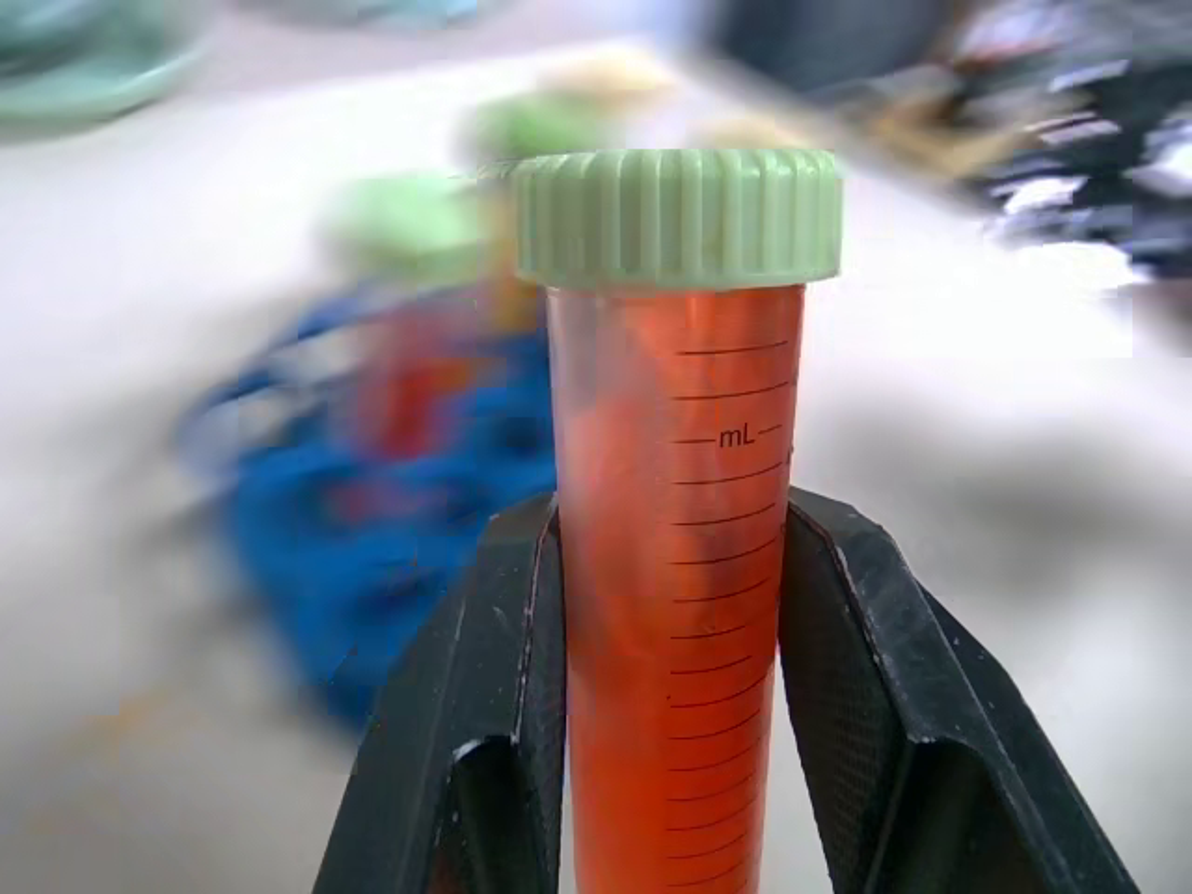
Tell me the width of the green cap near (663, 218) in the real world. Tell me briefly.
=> Around 12 mm, I'd say.
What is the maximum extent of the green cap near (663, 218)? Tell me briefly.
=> That's around 31 mm.
